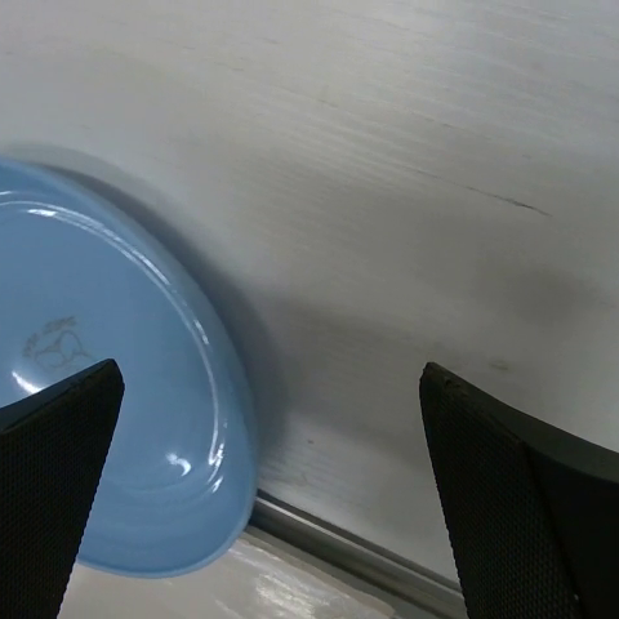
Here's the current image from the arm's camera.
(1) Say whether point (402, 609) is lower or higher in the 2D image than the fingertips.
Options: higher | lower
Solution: lower
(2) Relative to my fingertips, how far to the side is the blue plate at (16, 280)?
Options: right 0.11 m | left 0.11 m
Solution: left 0.11 m
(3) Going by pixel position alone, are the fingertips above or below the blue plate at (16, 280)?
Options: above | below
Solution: below
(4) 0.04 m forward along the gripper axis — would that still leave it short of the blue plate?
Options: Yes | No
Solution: Yes
